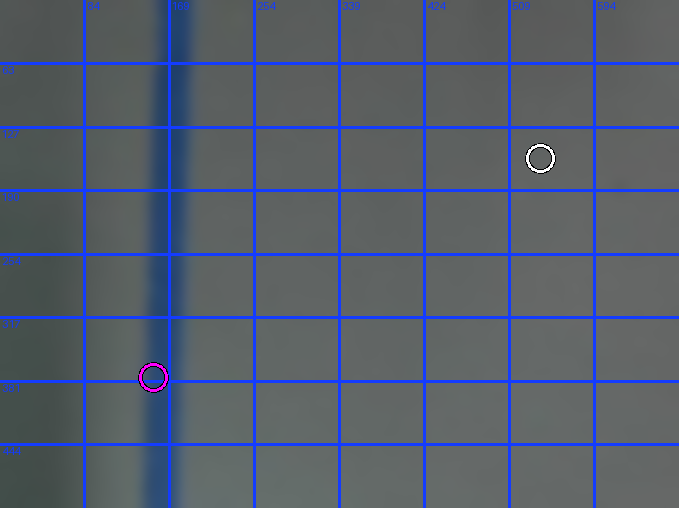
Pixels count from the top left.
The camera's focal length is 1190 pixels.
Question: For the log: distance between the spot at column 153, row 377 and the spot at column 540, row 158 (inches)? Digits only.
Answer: 5.1

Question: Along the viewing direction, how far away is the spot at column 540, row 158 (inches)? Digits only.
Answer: 13.8

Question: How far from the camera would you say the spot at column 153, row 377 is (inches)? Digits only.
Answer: 13.6

